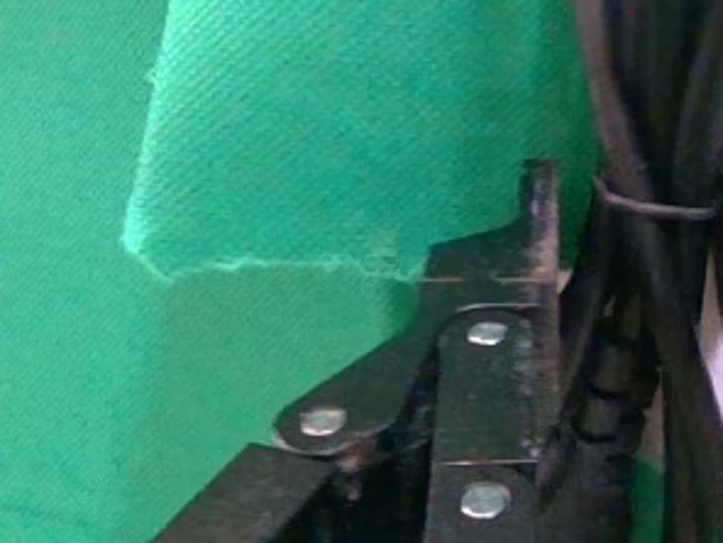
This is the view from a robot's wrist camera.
3D distance between the spot at pixel (108, 221) and the spot at pixel (142, 11) = 49 mm
3D distance between the spot at pixel (355, 443) and the spot at pixel (247, 333) = 140 mm
3D distance between the spot at pixel (467, 409) and the spot at pixel (658, 84) = 60 mm
